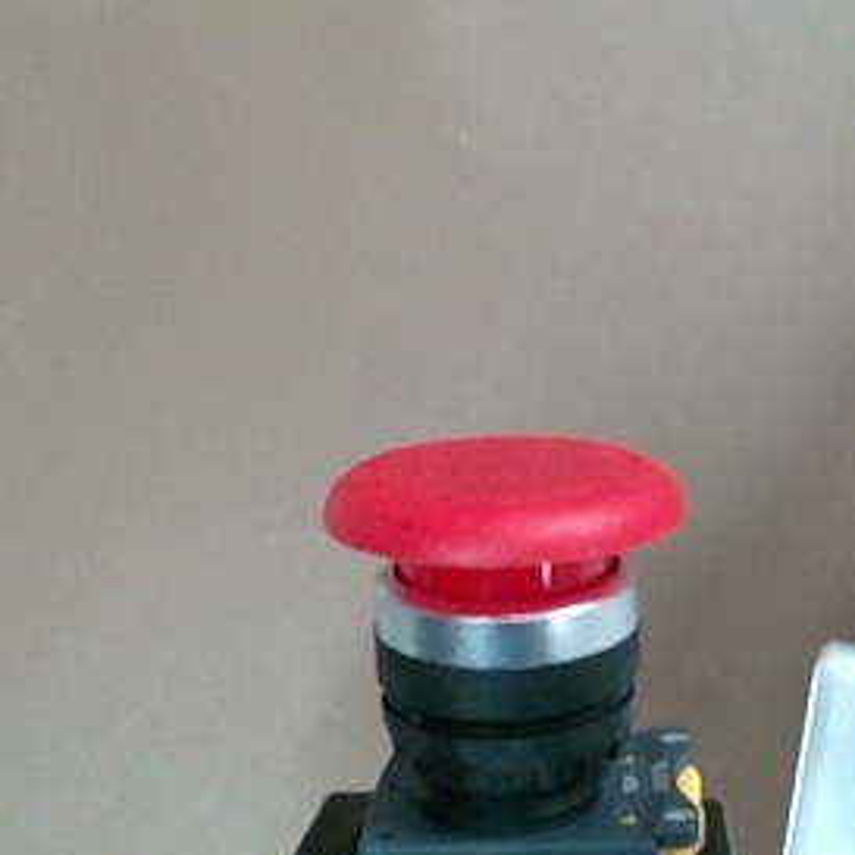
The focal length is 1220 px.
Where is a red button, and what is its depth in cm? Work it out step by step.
Position in the image: (502, 502)
Edge pixels: (327, 526), (678, 526)
Apparent size = 678 − 327 = 351 px
Actual size ≈ 3.9 cm
Distance from the camera = focal length × actual size ÷ apparent size = 1220 × 3.9 ÷ 351 = 13.6 cm
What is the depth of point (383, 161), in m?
0.48
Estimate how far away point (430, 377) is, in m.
0.50
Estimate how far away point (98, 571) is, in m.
0.56
